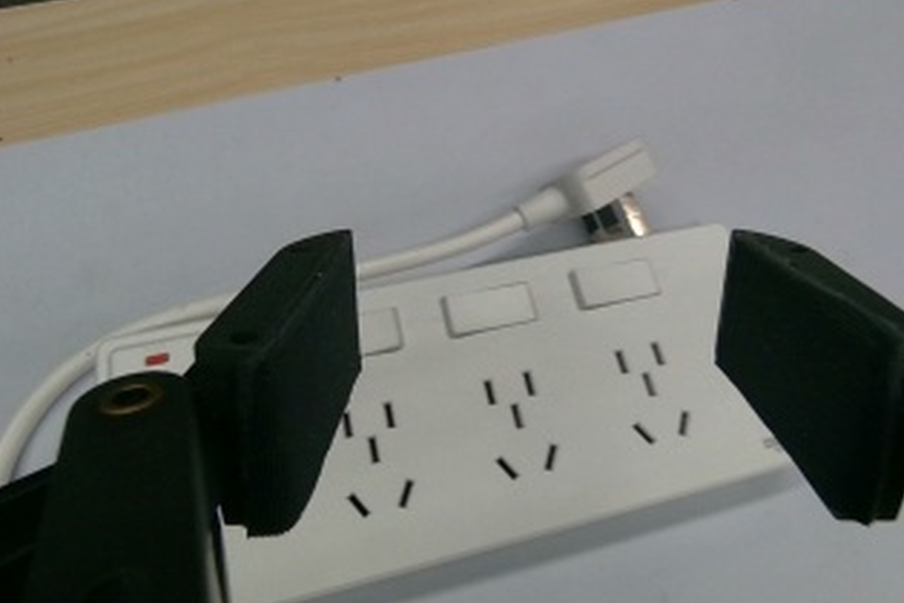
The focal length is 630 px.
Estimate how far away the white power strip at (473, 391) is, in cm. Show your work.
Physical size: about 8.4 cm
Endpoints: (443, 276), (514, 542)
Size in the image = sqrt((514 - 443)^2 + (542 - 276)^2) = 275 px
Distance from the camera = focal length * physical size / size in the image = 630 * 8.4 / 275 = 19.2 cm
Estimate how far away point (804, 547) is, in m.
0.20
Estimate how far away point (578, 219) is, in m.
0.25
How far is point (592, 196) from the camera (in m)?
0.21
